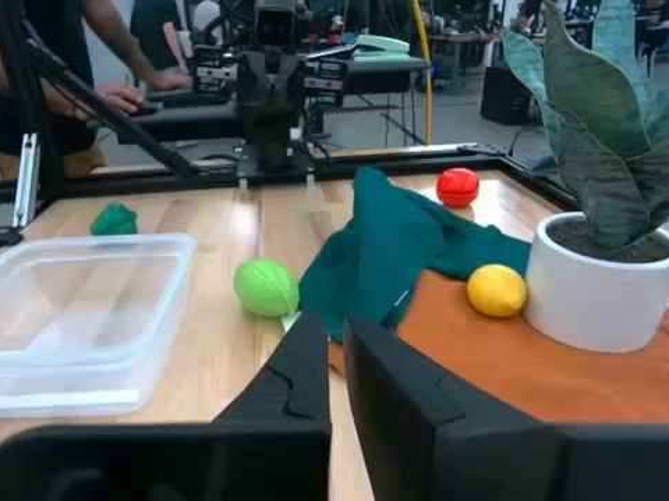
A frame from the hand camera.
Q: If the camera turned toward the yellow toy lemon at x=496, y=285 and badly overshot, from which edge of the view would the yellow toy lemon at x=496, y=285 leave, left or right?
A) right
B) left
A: B
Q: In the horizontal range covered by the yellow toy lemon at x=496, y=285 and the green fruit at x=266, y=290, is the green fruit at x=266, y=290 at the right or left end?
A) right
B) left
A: B
